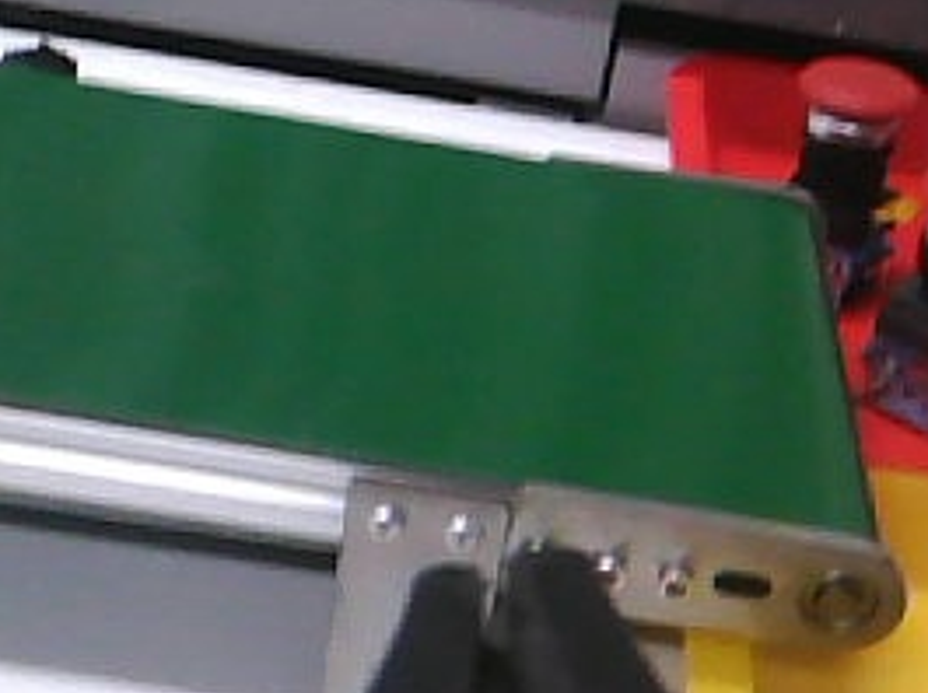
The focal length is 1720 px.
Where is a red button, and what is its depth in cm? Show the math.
Position in the image: (859, 89)
Endpoints: (799, 77), (916, 100)
Apparent size = √((916 − 799)² + (100 − 77)²) = 119 px
Physical size ≈ 3.6 cm
Distance from the camera = focal length × physical size / apparent size = 1720 × 3.6 / 119 = 52.0 cm
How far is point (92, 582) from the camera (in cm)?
40.7
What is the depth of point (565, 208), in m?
0.46
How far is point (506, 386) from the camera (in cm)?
38.0
